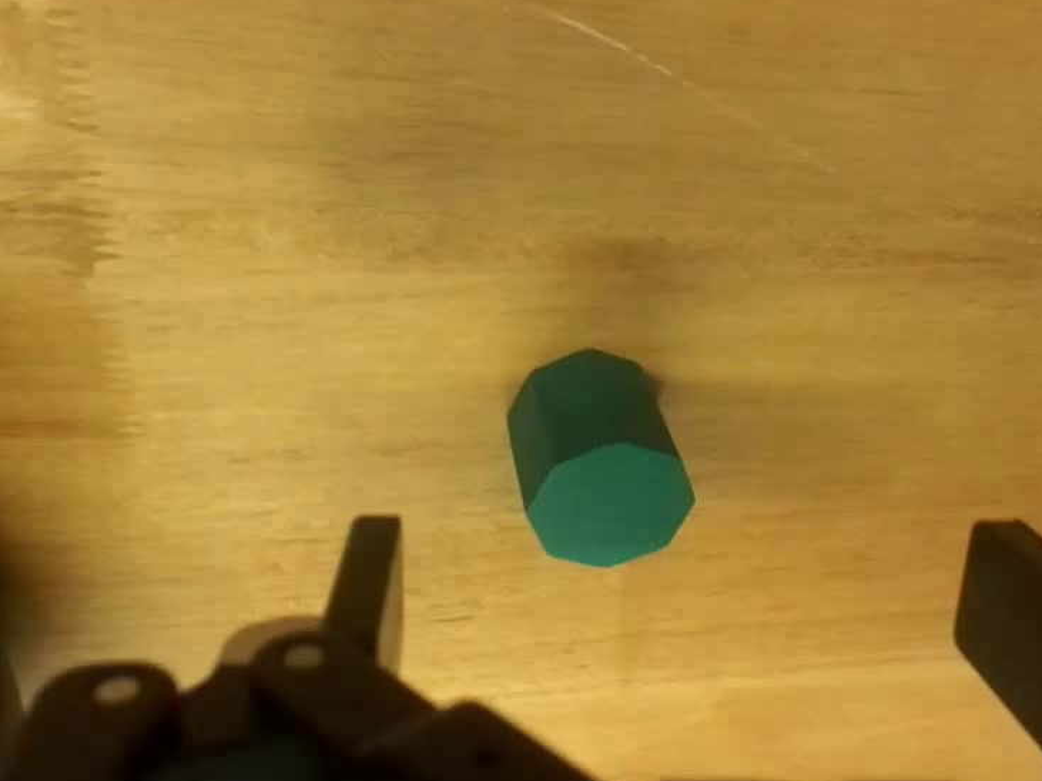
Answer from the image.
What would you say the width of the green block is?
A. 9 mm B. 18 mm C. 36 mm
C
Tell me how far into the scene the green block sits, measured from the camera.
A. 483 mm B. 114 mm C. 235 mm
C
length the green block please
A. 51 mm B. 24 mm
A
